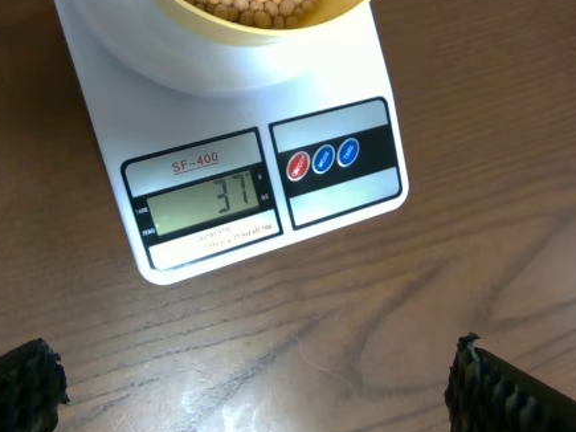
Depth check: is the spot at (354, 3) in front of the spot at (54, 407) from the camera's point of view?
no
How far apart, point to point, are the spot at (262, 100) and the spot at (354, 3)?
64 millimetres
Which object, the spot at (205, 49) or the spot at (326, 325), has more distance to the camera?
the spot at (326, 325)
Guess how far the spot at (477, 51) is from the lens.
280 millimetres
